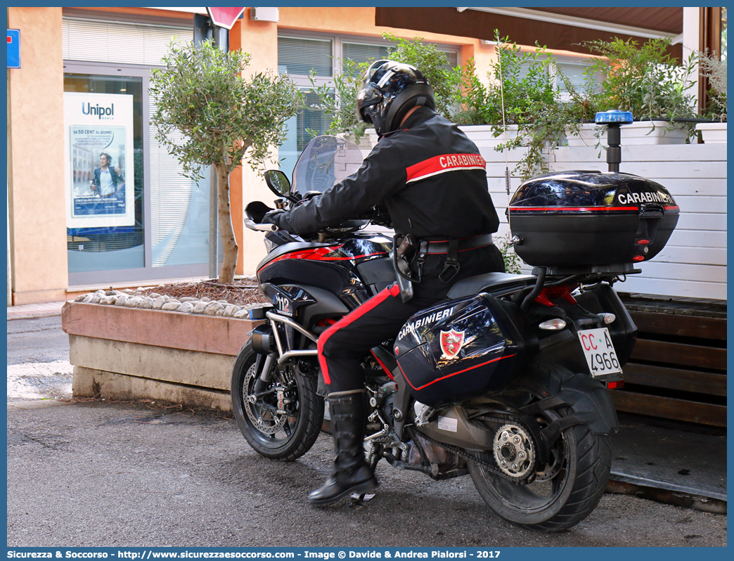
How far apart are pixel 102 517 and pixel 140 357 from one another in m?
2.29

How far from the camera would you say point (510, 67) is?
20.3 feet

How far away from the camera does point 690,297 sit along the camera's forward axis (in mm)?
5152

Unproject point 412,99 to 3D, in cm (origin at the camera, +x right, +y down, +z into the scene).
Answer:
(20, -79, 369)

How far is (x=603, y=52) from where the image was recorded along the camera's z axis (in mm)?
6016

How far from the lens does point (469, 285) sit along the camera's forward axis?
3436mm

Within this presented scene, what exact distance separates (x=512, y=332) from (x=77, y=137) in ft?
31.6

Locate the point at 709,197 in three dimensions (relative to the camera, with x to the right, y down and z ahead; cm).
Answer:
(203, -49, 503)

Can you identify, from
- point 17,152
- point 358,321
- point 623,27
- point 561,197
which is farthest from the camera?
point 17,152

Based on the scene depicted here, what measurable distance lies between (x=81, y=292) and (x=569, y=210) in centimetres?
922

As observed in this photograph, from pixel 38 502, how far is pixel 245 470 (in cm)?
101

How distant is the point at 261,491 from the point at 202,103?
13.3 ft

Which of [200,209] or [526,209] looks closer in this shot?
[526,209]

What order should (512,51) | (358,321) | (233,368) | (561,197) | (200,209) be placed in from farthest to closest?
1. (200,209)
2. (512,51)
3. (233,368)
4. (358,321)
5. (561,197)

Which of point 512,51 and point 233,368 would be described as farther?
point 512,51

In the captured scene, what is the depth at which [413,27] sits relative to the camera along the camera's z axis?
6.80m

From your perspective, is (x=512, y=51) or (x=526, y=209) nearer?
(x=526, y=209)

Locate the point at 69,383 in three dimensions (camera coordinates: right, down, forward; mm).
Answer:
(-2365, 818, 6730)

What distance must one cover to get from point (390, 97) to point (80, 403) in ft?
11.7

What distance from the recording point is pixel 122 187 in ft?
39.2

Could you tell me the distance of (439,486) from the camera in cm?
415

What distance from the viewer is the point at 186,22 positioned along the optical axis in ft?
40.4

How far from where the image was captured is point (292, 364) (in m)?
4.33
